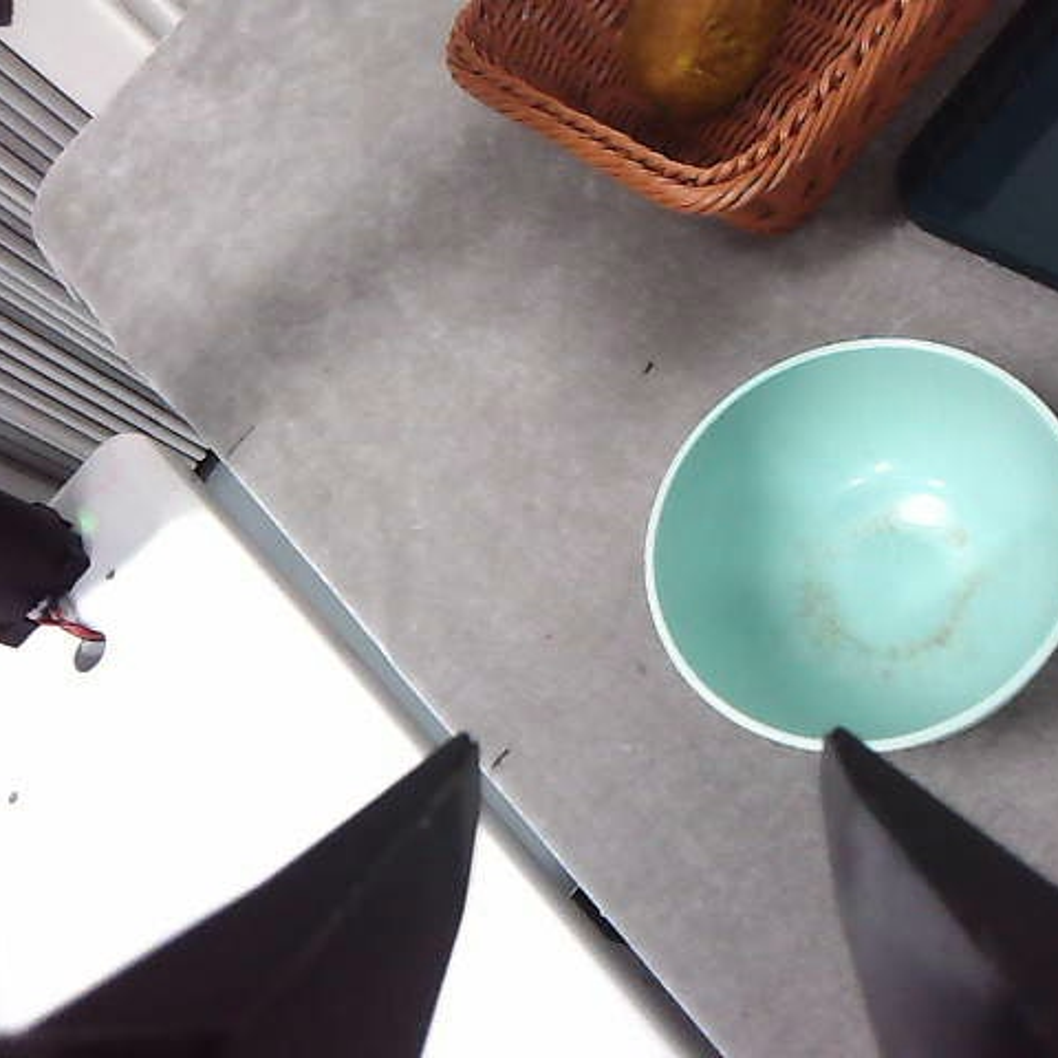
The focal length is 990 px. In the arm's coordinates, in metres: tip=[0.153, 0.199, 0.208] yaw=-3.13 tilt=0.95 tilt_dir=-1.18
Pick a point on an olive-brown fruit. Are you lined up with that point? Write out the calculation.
Olive-brown fruit: pixel (699, 47)
Going straight down, the gripper lands at: (951, 924)
Error right in the image: about -0.041 m
Error up in the image: about 0.308 m
Image right, in the arm's axes = (cos(yaw), sin(yaw)) = (cos(-3.13), sin(-3.13)) = (-1.000, -0.012)
Image up, in the arm's axes = (-sin(yaw), cos(yaw)) = (0.012, -1.000)
Move = error right * image right + error up * image up = -0.041 * (-1.000, -0.012) + 0.308 * (0.012, -1.000) = (0.045, -0.308) m
Goal = tip + move = (0.153, 0.199) + (0.045, -0.308) = (0.198, -0.109) m
Distance to move = sqrt(0.045^2 + (-0.308)^2) = 0.311 m
Lined up (within 0.02 m)? 0.311 >= 0.02, so no
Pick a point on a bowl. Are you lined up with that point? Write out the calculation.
Bowl: pixel (871, 543)
Going straight down, the gripper lands at: (951, 924)
Error right in the image: about -0.009 m
Error up in the image: about 0.114 m
Image right, in the arm's axes = (cos(yaw), sin(yaw)) = (cos(-3.13), sin(-3.13)) = (-1.000, -0.012)
Image up, in the arm's axes = (-sin(yaw), cos(yaw)) = (0.012, -1.000)
Move = error right * image right + error up * image up = -0.009 * (-1.000, -0.012) + 0.114 * (0.012, -1.000) = (0.010, -0.114) m
Goal = tip + move = (0.153, 0.199) + (0.010, -0.114) = (0.163, 0.085) m
Distance to move = sqrt(0.010^2 + (-0.114)^2) = 0.114 m
Lined up (within 0.02 m)? 0.114 >= 0.02, so no
